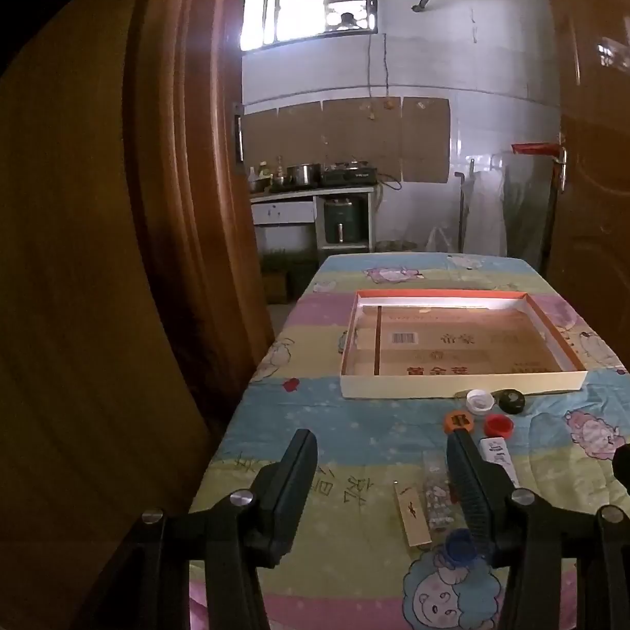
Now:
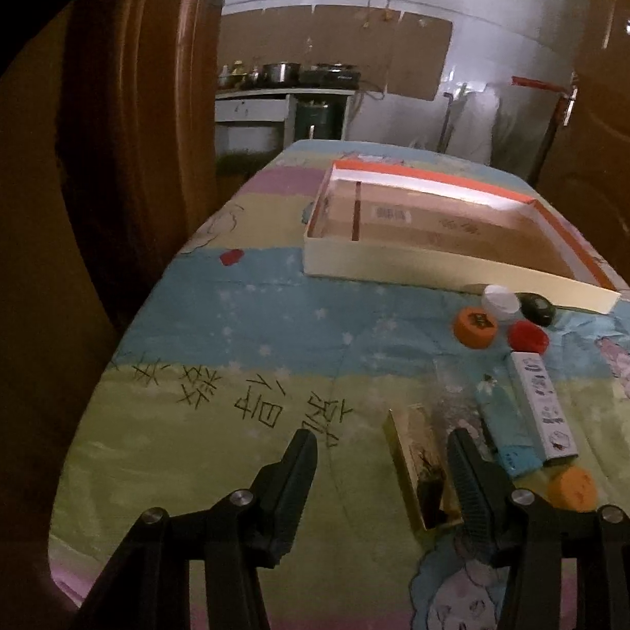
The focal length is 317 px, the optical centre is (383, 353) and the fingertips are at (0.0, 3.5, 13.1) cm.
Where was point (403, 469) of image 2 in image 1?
[401, 518]
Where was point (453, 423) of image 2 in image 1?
[430, 488]
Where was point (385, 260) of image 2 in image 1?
[396, 385]
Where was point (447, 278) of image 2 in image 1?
[441, 392]
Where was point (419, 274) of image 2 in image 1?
[420, 392]
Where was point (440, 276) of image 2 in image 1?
[435, 391]
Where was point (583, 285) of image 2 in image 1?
[551, 374]
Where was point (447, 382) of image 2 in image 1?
[430, 465]
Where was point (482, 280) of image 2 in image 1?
[467, 387]
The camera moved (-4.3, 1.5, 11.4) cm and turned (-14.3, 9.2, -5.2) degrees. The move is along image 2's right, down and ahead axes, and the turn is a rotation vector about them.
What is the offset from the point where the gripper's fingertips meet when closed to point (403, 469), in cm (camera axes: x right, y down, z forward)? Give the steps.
In image 1: (401, 518)
Lens distortion: significant, but it mostly cancels in the depth
With the camera's turn undone = (401, 518) rotated by (14.3, -9.2, 5.2) degrees = (340, 427)
Shift in x = 340 - 403 = -63 px
Pixels from centre = 340 - 383 = -43 px
Depth = (focal length * move right - pixels from centre * move ahead) / shift = (317 * (-4.3) - (-43) * 11.4) / (-63) = (-1363.1 - (-490.2)) / (-63) = -872.9 / (-63) = 13.9 cm
Right of the camera: about 0.9 cm
Down from the camera: about 5.3 cm
From the fingertips = (right, down, depth) - fingertips = (0.9, 5.3, 13.9) - (0.0, 3.5, 13.1) = (0.9, 1.8, 0.8) cm
Is that point where the fingertips would close? no
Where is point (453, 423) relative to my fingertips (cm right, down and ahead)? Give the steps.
In image 1: (430, 488)
Lens distortion: small
With the camera's turn undone = (430, 488) rotated by (14.3, -9.2, 5.2) degrees = (369, 402)
Shift in x = 369 - 453 = -84 px
Pixels from centre = 369 - 383 = -14 px
Depth = (focal length * move right - pixels from centre * move ahead) / shift = (317 * (-4.3) - (-14) * 11.4) / (-84) = (-1363.1 - (-159.6)) / (-84) = -1203.5 / (-84) = 14.3 cm
Right of the camera = (x - centre x) * depth / focal length = (453 - 383) * 14.3 / 317 = 3.2 cm
Down from the camera = (y - centre y) * depth / focal length = (423 - 353) * 14.3 / 317 = 3.2 cm
From the fingertips = (right, down, depth) - fingertips = (3.2, 3.2, 14.3) - (0.0, 3.5, 13.1) = (3.2, -0.3, 1.2) cm
Is that point where the fingertips would close? maybe
